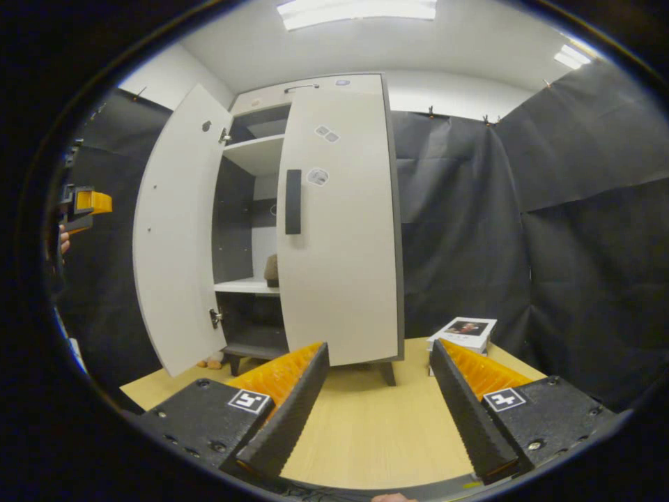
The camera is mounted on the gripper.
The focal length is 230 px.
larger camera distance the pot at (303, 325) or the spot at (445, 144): pot not found
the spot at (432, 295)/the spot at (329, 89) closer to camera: the spot at (329, 89)
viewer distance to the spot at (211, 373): 494 millimeters
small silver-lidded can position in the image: small silver-lidded can not visible
